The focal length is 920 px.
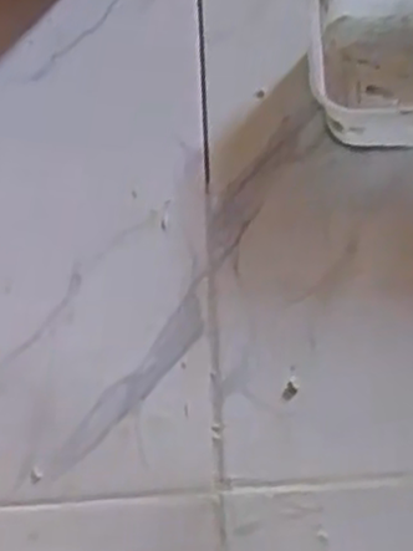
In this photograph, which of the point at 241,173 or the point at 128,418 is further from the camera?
the point at 241,173

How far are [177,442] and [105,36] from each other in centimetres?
26.8

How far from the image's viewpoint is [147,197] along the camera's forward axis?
0.532 metres

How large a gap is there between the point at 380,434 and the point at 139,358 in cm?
13.3

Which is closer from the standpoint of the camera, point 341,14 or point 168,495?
point 168,495

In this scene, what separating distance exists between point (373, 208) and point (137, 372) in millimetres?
162

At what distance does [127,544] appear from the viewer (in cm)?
45.7

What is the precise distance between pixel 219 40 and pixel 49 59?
105mm

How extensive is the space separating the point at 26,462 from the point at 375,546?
181 millimetres

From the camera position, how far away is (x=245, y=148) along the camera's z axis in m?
0.546

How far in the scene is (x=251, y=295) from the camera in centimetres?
50.1

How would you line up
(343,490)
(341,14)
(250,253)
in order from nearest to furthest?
(343,490) → (250,253) → (341,14)

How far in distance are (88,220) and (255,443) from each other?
6.21 inches

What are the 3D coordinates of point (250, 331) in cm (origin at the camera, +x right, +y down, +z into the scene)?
(2.4, 3.0, 49.3)

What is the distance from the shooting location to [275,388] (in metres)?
0.481

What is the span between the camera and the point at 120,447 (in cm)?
47.7

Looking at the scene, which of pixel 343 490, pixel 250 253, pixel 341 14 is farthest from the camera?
pixel 341 14

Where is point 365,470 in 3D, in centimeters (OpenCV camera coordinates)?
(8.1, 9.9, 46.1)

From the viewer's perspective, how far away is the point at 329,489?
0.459 metres

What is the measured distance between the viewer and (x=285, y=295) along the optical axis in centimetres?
49.8

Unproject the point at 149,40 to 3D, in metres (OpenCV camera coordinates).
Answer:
(-0.035, -0.147, 0.587)

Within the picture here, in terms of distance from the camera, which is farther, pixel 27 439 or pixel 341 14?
pixel 341 14

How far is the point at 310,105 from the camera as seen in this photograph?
1.793 ft
